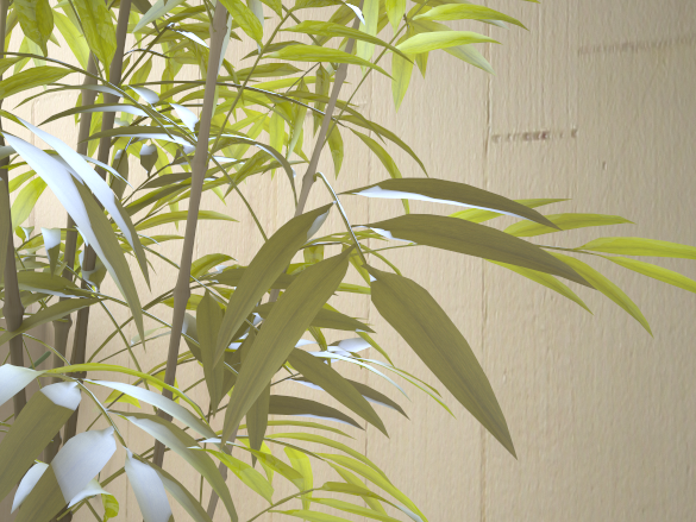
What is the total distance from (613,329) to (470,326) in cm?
18

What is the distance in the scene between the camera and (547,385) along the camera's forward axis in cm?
107

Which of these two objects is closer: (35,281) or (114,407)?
(35,281)

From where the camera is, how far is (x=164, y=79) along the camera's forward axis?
87cm

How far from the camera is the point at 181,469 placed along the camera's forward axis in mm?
1560

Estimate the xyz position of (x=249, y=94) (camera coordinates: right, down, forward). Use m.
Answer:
(-0.08, -0.14, 0.87)

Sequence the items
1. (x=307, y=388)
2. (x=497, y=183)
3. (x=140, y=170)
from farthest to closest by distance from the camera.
(x=140, y=170)
(x=307, y=388)
(x=497, y=183)

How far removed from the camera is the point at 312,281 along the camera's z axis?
1.62 feet

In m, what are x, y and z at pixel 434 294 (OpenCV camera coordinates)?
(0.10, 0.04, 1.18)

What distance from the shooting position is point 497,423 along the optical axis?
45cm

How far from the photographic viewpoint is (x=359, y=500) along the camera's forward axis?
1.28m

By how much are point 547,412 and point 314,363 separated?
0.48 meters

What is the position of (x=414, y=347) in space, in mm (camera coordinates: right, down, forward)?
(29, 37, 458)

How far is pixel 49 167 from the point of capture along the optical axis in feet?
1.35

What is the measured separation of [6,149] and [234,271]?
0.53 ft

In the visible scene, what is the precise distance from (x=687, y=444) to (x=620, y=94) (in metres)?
0.33

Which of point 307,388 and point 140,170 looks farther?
point 140,170

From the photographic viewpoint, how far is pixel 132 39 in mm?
1662

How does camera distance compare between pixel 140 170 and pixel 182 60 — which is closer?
pixel 182 60

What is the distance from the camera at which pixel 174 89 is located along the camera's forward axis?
0.83 m

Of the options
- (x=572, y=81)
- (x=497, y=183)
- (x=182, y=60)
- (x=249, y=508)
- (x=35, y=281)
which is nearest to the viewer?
(x=35, y=281)

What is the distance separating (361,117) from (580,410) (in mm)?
427
